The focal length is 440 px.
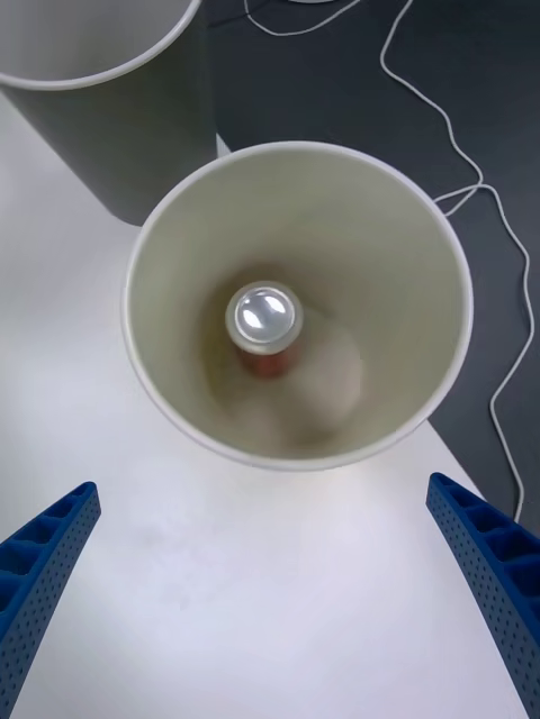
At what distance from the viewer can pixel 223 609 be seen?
0.431 metres

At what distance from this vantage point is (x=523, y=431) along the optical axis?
113.8 centimetres

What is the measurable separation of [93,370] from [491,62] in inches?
62.41

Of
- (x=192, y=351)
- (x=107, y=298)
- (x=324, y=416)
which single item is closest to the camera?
(x=192, y=351)

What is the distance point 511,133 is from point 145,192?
1308 millimetres

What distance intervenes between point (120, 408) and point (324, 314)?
24.7cm

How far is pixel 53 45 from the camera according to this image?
0.413 meters

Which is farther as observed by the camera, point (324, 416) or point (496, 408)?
point (496, 408)

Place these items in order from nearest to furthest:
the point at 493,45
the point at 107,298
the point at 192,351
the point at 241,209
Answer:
the point at 241,209 < the point at 192,351 < the point at 107,298 < the point at 493,45

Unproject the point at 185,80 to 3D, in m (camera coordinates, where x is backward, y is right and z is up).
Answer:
(-0.366, -0.067, 0.237)

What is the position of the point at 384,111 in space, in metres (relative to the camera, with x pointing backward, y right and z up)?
(-1.334, 0.361, 0.767)

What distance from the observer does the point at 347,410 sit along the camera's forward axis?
1.502 ft

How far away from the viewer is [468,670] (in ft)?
1.342

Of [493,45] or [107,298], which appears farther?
[493,45]

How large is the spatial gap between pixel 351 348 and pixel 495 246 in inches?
40.19

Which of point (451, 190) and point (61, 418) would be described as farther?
point (451, 190)

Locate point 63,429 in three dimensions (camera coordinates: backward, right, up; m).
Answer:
(-0.486, -0.222, -0.074)

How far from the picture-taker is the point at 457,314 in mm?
260

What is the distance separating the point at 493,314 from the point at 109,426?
110.3 cm

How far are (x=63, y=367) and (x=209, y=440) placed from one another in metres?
0.338

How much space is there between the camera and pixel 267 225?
0.354 meters

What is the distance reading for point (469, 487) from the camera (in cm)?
45.4

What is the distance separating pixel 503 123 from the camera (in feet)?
4.340
